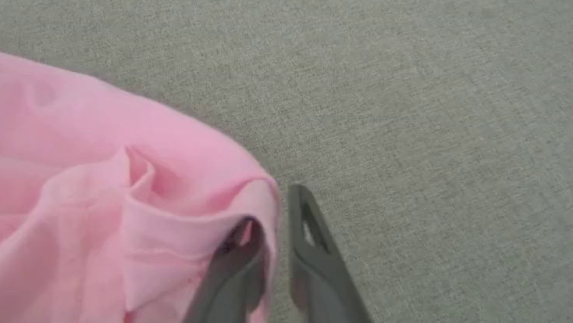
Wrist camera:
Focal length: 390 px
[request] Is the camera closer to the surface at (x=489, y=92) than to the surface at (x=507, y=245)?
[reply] nope
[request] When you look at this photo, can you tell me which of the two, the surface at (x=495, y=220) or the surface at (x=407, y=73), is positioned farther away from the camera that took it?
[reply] the surface at (x=407, y=73)
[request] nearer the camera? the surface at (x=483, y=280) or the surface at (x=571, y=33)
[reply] the surface at (x=483, y=280)
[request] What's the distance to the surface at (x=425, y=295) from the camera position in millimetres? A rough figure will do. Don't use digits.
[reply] one hundred sixty-two millimetres
